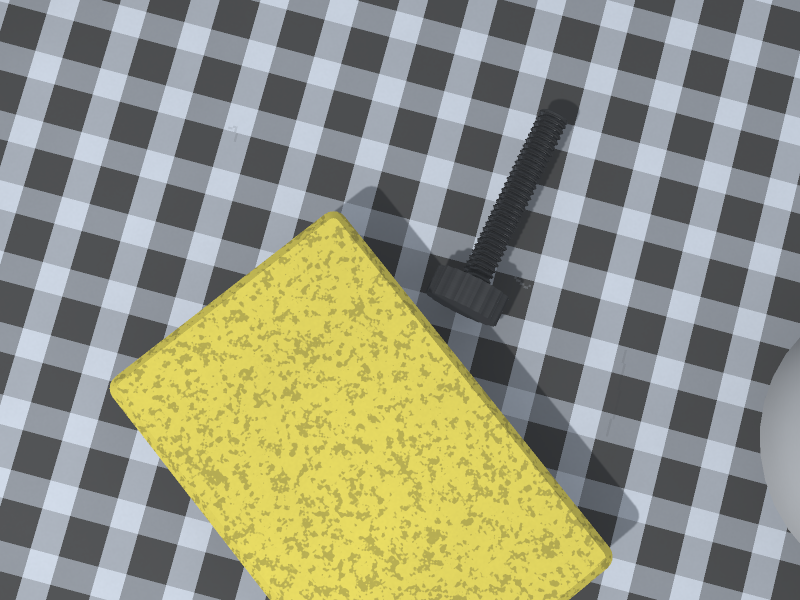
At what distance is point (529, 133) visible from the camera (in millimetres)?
380

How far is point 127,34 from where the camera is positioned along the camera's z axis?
39.1 cm

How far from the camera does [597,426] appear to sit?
382mm

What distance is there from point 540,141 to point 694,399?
0.247ft

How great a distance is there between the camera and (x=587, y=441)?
15.02 inches

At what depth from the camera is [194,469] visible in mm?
352

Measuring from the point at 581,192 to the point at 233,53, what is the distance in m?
0.096

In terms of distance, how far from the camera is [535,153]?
0.377 m

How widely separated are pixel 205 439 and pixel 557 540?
0.084 meters

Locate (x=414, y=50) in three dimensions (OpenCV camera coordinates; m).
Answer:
(0.004, -0.064, 0.392)

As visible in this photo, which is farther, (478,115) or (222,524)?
(478,115)

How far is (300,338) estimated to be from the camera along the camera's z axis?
0.356 meters

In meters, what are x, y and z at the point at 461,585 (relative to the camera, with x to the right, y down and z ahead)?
(0.014, 0.065, 0.350)

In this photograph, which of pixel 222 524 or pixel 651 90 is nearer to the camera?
pixel 222 524

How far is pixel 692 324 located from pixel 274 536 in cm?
11.9

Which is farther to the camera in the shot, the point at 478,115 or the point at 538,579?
the point at 478,115

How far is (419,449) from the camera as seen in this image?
1.161ft
